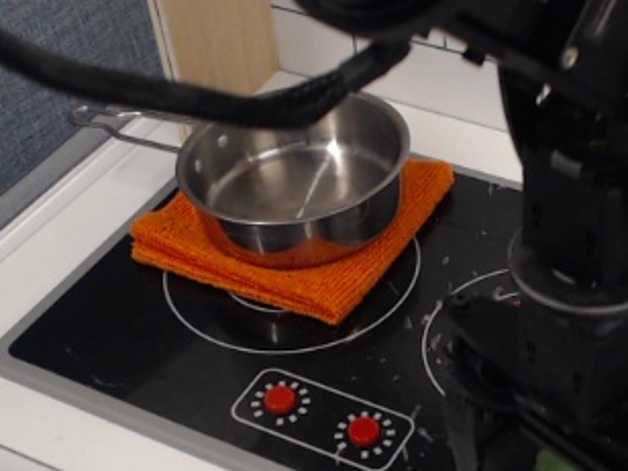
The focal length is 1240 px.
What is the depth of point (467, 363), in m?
0.36
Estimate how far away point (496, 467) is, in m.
0.39
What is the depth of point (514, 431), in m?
0.38
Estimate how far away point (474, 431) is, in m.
0.36
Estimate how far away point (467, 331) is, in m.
0.35
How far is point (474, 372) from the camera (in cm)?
36.0
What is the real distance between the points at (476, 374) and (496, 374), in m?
0.008
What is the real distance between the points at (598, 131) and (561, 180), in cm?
1.5
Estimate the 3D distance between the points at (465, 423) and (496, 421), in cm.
1.0
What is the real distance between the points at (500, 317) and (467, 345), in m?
0.01
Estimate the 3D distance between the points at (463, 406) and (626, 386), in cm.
5.6
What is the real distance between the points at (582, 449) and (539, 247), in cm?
6.9
